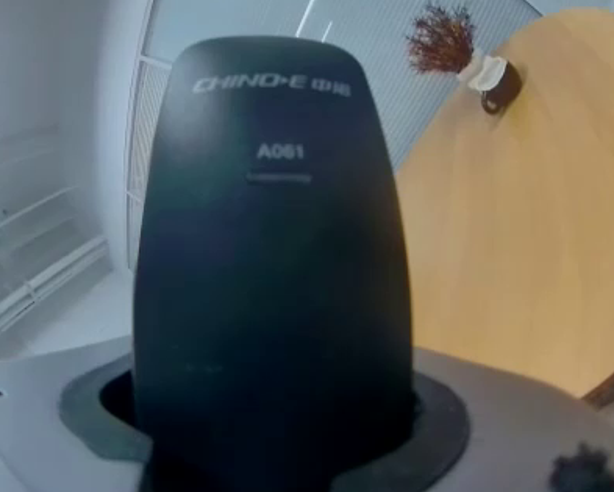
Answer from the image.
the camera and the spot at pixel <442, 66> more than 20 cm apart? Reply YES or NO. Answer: YES
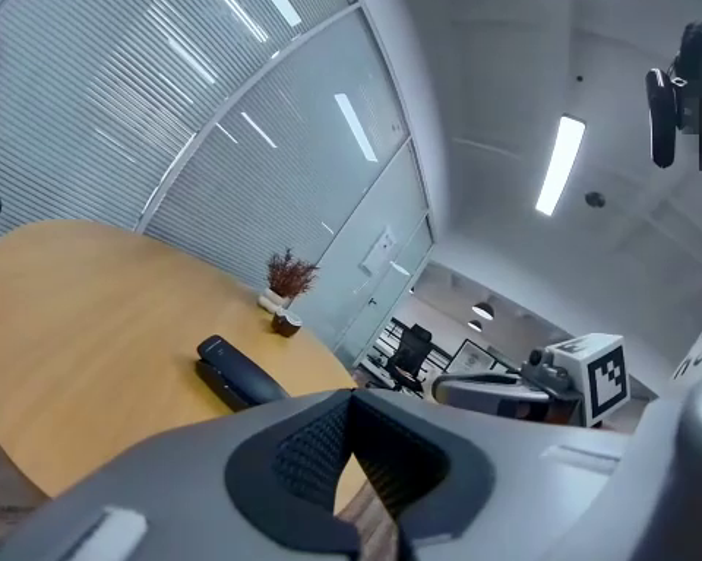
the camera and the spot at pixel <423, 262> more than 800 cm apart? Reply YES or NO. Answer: NO
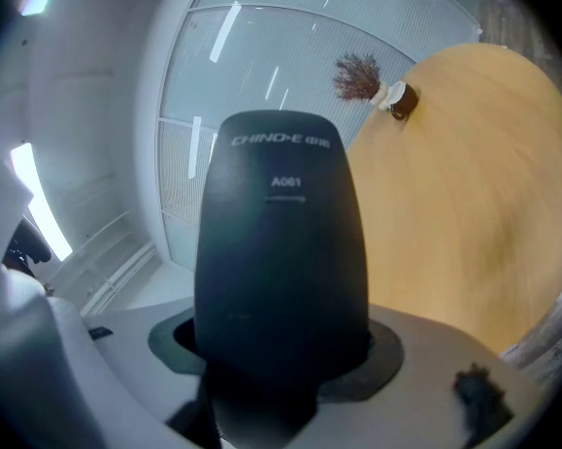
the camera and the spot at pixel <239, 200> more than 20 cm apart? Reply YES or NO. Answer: NO
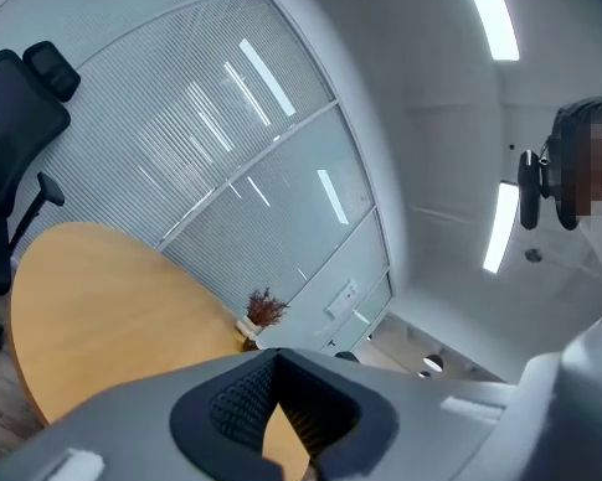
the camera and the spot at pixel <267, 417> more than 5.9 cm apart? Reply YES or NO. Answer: YES
